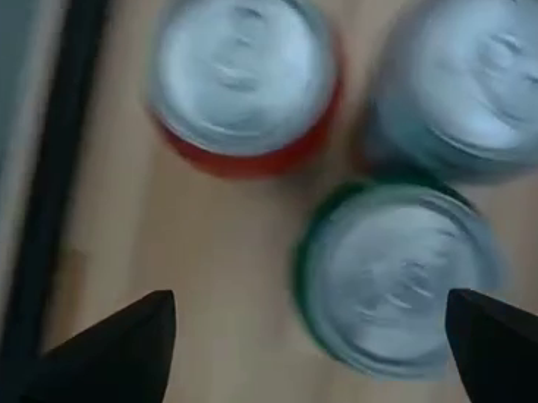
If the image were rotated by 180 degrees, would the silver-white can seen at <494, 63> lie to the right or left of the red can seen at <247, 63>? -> left
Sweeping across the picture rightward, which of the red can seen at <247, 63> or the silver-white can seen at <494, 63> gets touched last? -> the silver-white can
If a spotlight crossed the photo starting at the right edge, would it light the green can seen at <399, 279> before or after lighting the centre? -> before
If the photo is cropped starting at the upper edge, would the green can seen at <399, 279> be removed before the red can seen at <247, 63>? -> no
